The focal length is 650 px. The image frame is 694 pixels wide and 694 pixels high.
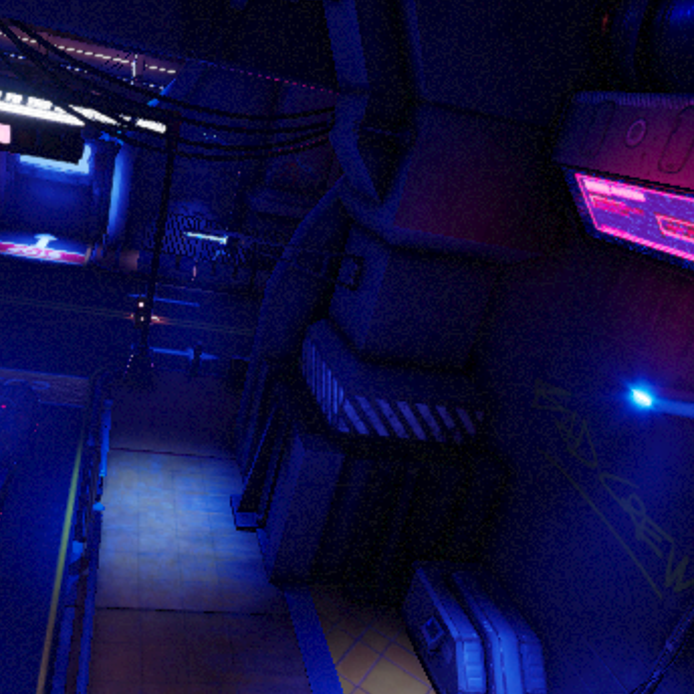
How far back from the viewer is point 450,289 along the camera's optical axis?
11321 mm

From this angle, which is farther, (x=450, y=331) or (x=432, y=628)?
(x=450, y=331)

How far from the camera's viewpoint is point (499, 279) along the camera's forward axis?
13232mm

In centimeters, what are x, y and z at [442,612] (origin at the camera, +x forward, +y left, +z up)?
(1019, -141, -413)

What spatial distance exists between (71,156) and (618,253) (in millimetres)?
12080

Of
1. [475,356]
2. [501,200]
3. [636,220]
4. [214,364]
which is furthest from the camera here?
[214,364]

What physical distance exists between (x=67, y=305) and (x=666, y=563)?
20.0 metres

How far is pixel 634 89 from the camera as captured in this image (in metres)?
10.3

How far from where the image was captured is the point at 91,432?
47.3 feet

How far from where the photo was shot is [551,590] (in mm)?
10621

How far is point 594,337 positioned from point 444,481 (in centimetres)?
345

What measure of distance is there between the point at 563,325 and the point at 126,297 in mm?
18322

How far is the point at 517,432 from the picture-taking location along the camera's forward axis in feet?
39.4

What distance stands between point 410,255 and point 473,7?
3536 mm

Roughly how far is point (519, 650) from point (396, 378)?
4551 millimetres

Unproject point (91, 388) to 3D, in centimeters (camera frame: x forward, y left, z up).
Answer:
(1688, 707, -115)

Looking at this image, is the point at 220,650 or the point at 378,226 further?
the point at 378,226

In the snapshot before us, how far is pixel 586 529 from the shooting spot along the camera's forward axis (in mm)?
10176

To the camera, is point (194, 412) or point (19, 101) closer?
point (19, 101)

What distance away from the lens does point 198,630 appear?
988cm

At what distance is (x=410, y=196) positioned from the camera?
396 inches

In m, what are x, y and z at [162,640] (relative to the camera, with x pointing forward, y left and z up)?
(9.46, 2.87, -4.54)

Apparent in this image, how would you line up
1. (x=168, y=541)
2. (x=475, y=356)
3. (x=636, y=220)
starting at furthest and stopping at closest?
1. (x=475, y=356)
2. (x=168, y=541)
3. (x=636, y=220)
